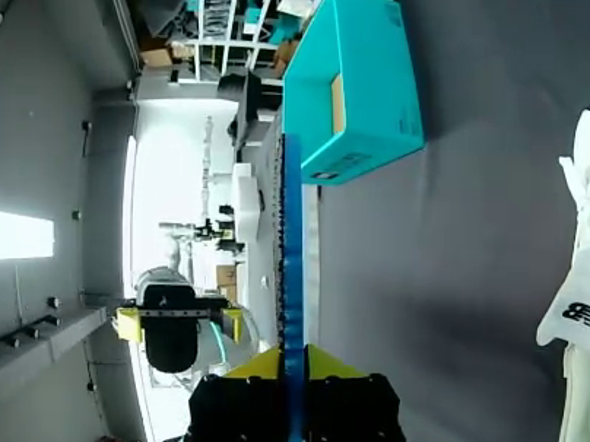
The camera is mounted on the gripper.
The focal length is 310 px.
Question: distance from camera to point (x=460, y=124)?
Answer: 35.3 cm.

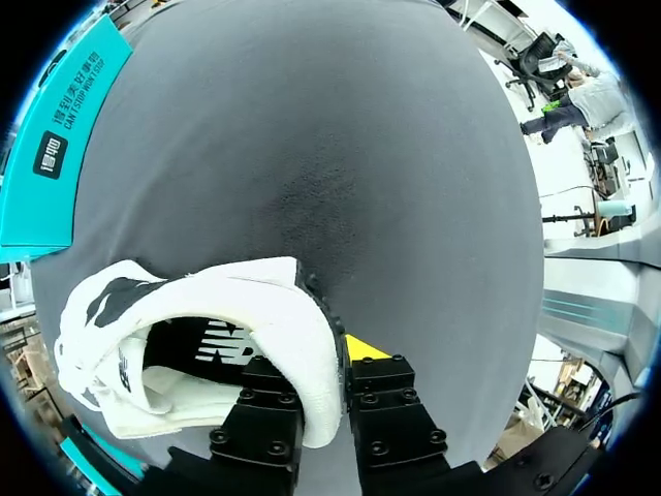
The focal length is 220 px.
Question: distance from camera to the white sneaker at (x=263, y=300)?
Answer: 8.0 cm.

